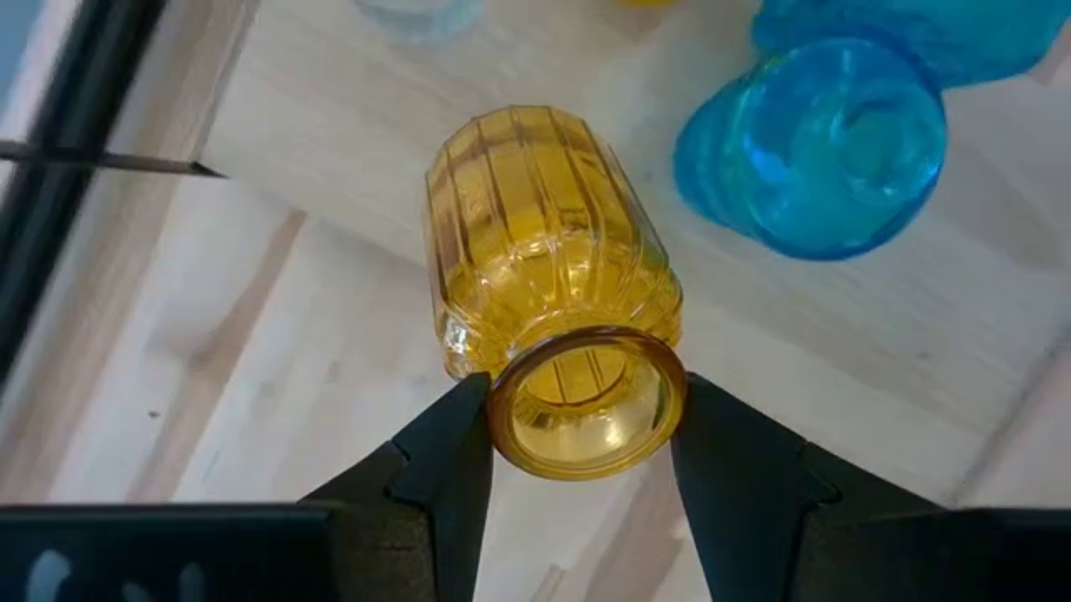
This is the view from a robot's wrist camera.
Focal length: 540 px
Operator: Would rotating the camera to the right push the teal vase at column 817, row 149 further from the centre of view?
Robot: no
Operator: Pulling a string tight with the teal vase at column 817, row 149 as the anchor and the held vase at column 544, row 218 as the far end, which way does it stretch in the image, left or right?
Robot: left
